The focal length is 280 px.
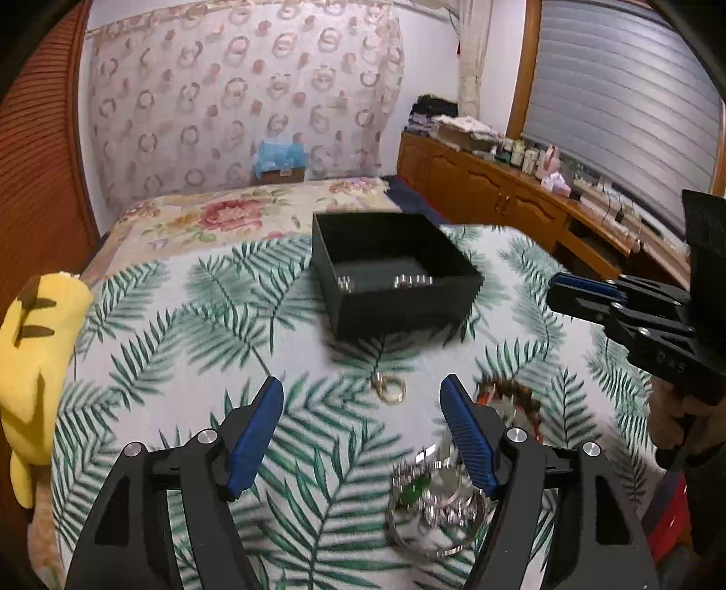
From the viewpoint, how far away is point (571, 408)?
19.5cm

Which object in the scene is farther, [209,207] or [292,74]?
[292,74]

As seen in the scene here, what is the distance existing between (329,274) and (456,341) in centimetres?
12.8

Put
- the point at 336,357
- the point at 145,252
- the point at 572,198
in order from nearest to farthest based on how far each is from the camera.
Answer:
the point at 336,357 < the point at 145,252 < the point at 572,198

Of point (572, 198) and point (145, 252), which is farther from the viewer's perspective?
point (572, 198)

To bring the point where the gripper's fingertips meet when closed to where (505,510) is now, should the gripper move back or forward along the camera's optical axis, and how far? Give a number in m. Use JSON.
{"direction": "back", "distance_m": 0.086}

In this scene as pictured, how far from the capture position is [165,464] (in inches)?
2.34

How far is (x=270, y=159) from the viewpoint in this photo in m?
1.681

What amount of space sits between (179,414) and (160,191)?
2079 mm

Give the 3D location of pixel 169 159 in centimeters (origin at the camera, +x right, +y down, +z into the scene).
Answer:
(-133.3, -103.3, 137.1)

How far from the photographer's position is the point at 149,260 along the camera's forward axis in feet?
2.297

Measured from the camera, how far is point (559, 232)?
41.62 inches

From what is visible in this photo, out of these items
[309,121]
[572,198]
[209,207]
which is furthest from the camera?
[309,121]

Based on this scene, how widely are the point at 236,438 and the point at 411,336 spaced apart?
188 mm

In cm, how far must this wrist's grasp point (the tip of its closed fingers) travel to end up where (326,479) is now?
7.5

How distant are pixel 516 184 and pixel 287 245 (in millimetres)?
1410

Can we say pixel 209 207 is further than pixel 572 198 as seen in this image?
No

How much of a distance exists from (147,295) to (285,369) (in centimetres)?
18.8

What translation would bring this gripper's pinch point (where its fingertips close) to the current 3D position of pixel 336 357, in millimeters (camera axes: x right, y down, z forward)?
(-20, 3, 87)

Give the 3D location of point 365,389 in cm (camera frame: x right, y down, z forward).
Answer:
(0.3, 5.9, 20.0)

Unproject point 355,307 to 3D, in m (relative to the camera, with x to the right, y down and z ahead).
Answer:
(-0.005, -0.001, 0.202)

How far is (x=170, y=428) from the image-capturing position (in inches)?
5.91

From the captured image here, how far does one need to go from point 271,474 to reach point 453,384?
124 millimetres

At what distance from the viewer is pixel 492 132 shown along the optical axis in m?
1.407

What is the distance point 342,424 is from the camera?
17.7 cm

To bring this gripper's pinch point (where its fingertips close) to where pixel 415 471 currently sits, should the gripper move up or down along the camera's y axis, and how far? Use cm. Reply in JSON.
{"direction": "down", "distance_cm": 5.9}

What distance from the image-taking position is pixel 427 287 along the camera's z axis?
209 mm
